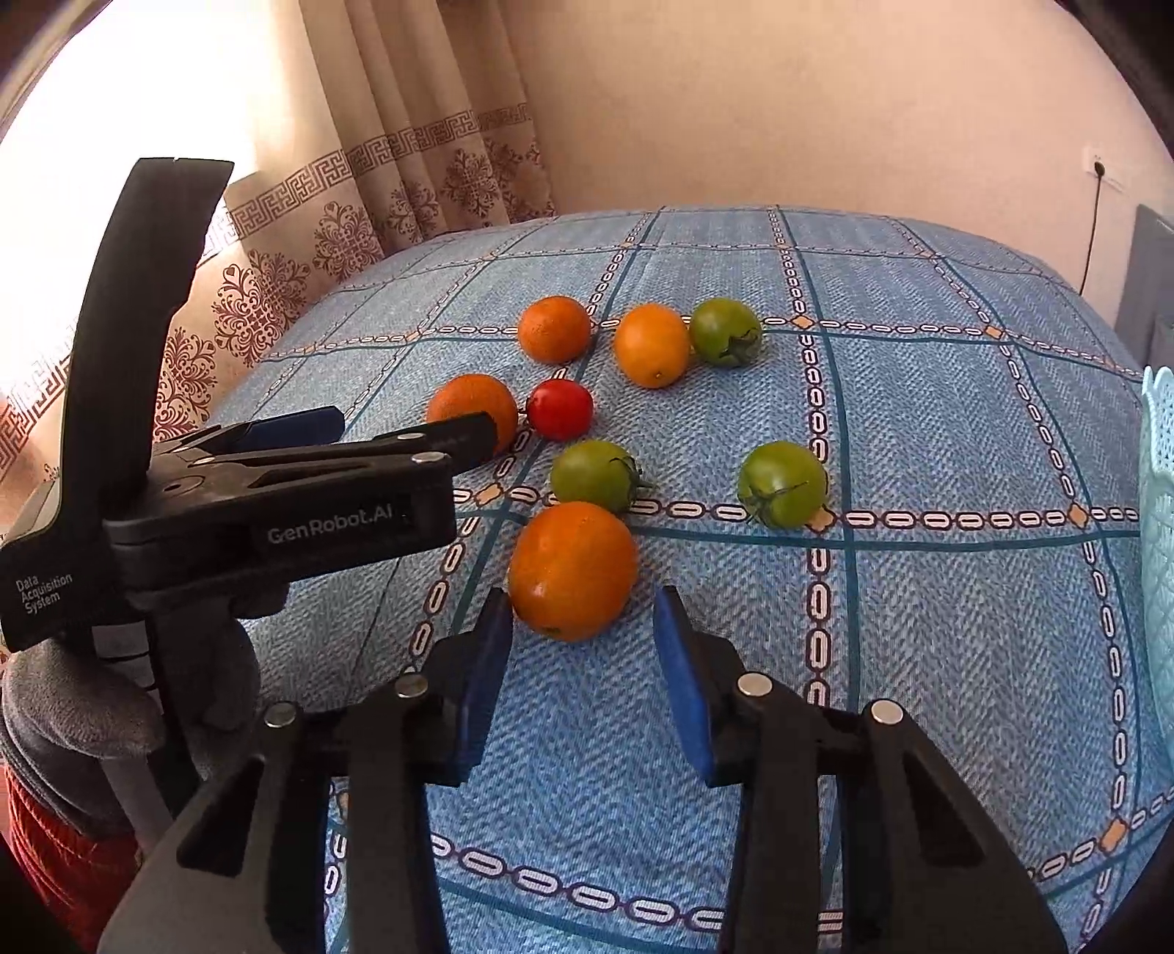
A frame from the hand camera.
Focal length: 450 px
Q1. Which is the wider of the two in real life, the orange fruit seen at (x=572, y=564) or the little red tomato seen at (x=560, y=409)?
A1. The orange fruit

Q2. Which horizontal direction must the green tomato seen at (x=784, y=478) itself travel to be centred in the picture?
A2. Left

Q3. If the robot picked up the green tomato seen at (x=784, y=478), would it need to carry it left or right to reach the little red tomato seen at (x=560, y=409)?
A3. Left

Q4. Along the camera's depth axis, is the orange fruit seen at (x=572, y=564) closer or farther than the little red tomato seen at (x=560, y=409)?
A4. Closer

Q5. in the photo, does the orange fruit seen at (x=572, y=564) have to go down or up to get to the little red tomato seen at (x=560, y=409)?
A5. Up

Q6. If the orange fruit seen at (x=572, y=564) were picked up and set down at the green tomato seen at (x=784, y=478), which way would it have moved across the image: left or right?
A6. Right

